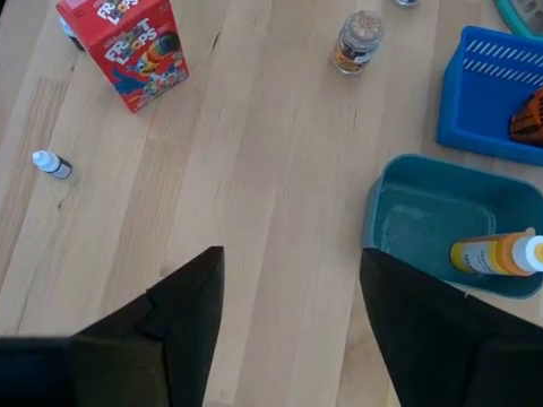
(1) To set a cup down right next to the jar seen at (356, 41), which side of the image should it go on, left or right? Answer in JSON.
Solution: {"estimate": "right"}
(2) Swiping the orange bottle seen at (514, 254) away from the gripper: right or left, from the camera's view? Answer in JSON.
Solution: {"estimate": "right"}
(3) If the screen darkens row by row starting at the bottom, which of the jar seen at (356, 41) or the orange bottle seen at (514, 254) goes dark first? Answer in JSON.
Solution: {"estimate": "the orange bottle"}
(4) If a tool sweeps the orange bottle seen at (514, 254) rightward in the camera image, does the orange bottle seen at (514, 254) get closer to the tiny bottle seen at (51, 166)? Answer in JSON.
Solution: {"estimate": "no"}
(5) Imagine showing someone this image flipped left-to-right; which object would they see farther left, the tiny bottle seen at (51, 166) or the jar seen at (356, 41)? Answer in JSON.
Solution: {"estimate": "the jar"}
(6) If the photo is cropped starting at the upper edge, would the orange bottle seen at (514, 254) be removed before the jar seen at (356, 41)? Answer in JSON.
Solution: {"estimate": "no"}
